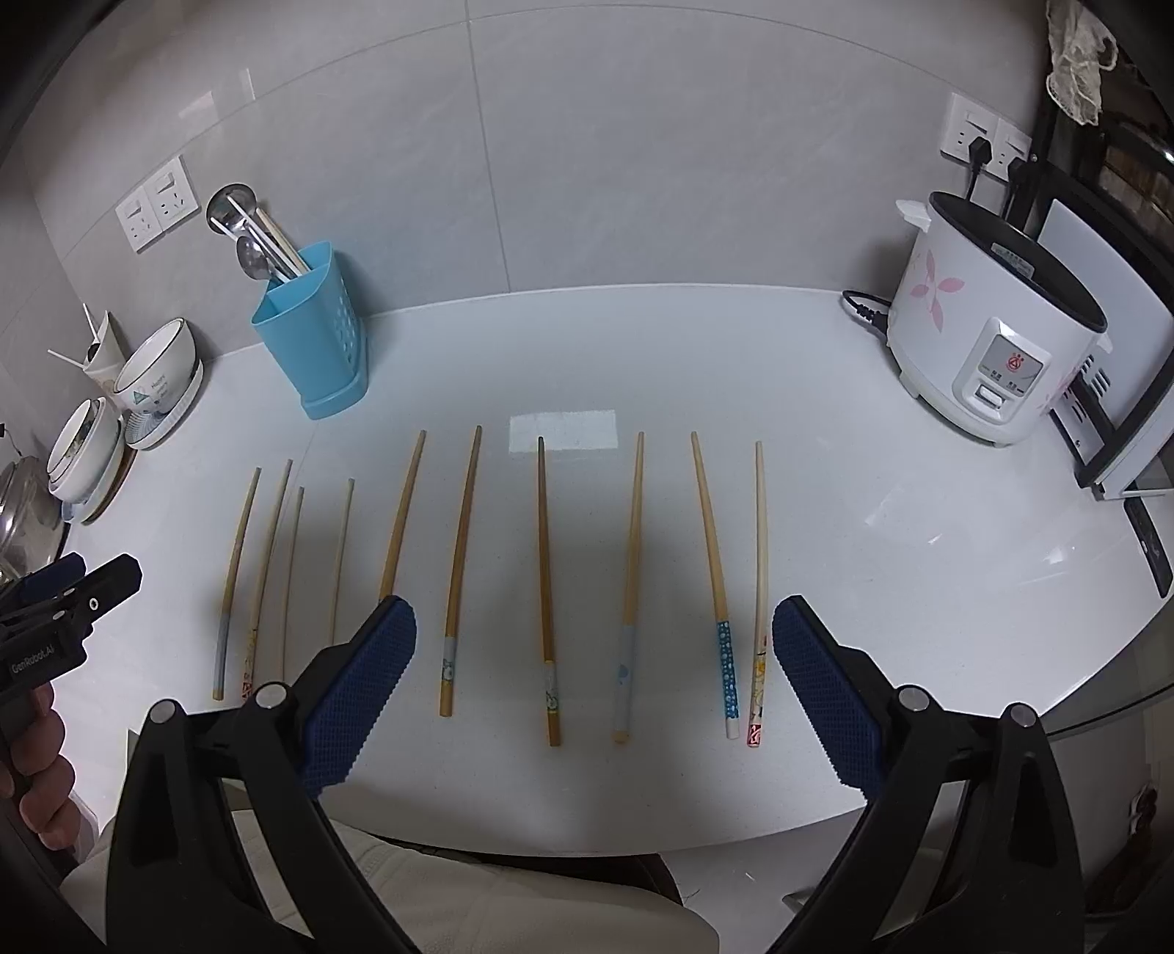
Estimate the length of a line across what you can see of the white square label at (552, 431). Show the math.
Real size ≈ 9.2 cm
Opposite edges: (508, 434), (616, 429)
Apparent size = √((616 − 508)² + (434 − 429)²) = 108 px
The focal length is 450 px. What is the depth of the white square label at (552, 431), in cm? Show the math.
Depth = focal length × real size / apparent size = 450 × 9.2 / 108 = 38.3 cm
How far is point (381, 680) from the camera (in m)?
0.086
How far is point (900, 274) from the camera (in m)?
0.473
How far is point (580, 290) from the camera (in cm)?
49.1
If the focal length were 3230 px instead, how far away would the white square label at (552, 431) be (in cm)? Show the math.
Depth = focal length × real size / apparent size = 3230 × 9.2 / 108 = 275.1 cm
